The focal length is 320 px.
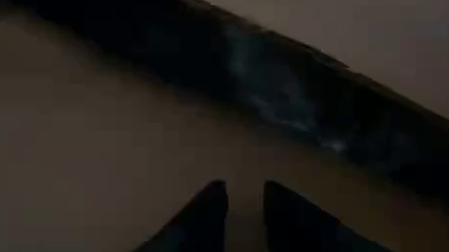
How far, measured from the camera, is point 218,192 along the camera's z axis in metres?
0.090

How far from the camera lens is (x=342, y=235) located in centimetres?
6.5

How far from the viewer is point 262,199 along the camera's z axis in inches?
4.16

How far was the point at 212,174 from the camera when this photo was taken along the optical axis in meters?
0.106

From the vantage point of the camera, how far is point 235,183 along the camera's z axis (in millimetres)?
107
